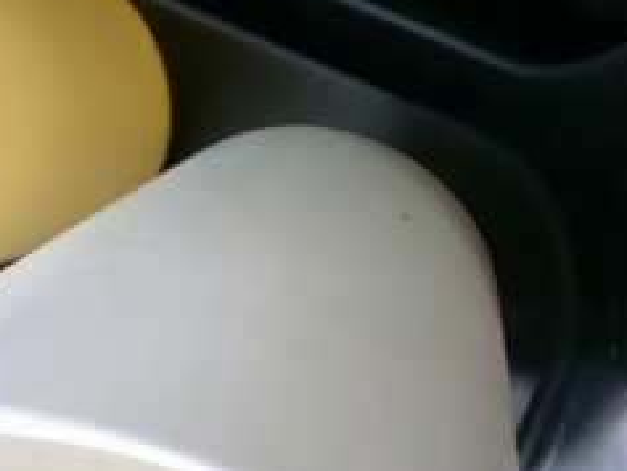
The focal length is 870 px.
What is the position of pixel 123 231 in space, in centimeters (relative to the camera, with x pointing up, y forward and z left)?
(0.0, 10.0, 2.0)

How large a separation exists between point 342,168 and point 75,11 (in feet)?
0.236

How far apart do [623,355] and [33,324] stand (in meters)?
0.102

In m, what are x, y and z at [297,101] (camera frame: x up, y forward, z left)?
(0.026, 0.175, 0.002)

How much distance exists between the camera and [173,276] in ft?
0.284

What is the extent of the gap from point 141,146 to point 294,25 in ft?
0.128

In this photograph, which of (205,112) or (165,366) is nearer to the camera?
(165,366)

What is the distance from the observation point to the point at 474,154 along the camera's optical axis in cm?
15.5

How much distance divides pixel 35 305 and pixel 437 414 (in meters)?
0.037

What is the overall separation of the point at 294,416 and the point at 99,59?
0.386 feet

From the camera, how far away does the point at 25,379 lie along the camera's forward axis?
0.070m

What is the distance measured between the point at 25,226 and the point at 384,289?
0.090 metres

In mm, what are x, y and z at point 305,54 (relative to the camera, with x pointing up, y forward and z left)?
(35, 173, 1)

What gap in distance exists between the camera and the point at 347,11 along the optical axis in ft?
0.547

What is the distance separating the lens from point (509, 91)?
5.92 inches

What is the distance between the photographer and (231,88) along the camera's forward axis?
7.21 inches

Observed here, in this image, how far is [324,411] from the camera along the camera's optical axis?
7.3 centimetres

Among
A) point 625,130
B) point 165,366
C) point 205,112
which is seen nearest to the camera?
point 165,366

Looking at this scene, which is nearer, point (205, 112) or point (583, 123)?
point (583, 123)

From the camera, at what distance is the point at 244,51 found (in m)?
0.180

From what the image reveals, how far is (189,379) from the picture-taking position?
0.071m

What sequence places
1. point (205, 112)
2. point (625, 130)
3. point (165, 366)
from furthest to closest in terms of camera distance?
1. point (205, 112)
2. point (625, 130)
3. point (165, 366)
